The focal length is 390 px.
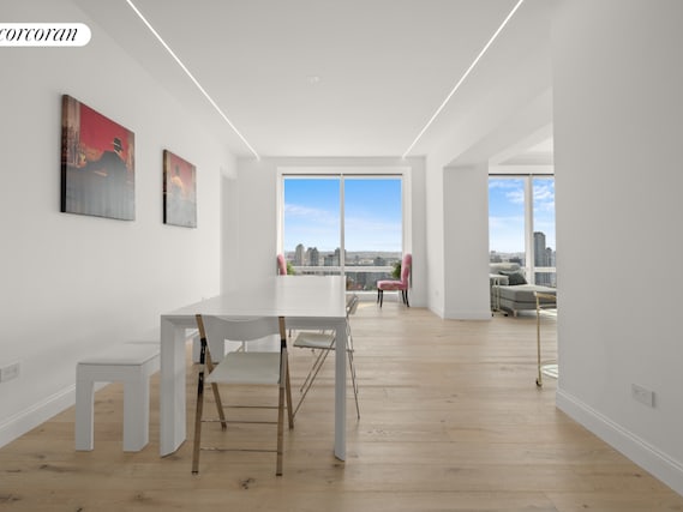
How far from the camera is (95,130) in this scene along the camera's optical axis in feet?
10.2

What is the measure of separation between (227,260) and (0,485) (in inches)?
229

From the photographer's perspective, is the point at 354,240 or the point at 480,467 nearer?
the point at 480,467

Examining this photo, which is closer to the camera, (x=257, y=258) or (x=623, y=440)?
(x=623, y=440)

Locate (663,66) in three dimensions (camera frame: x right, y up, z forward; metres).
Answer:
(1.61, 0.95, 1.93)

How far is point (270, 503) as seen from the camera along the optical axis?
1.76 metres

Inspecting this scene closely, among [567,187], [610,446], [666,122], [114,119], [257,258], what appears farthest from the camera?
[257,258]

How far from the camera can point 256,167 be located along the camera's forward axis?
7.76 meters

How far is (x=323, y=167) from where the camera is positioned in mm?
7945

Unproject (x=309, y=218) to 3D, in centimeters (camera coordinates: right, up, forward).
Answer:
(-70, 81, 847)

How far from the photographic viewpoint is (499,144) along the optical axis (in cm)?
512

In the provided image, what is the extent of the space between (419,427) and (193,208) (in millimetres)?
4142

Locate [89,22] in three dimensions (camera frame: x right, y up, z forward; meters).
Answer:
(-1.99, 1.85, 3.09)

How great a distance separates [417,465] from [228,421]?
3.95 ft

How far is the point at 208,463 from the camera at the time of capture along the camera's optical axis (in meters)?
2.08

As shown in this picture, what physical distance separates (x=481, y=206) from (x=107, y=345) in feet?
18.2

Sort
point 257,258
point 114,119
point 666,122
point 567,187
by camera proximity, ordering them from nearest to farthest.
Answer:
point 666,122 < point 567,187 < point 114,119 < point 257,258

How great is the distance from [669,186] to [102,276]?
3865 millimetres

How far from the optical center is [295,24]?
3179 millimetres

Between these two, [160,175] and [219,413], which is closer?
[219,413]

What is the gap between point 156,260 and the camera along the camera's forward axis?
422 centimetres

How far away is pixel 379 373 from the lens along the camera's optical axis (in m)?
3.58

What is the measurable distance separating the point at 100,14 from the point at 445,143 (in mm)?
4834
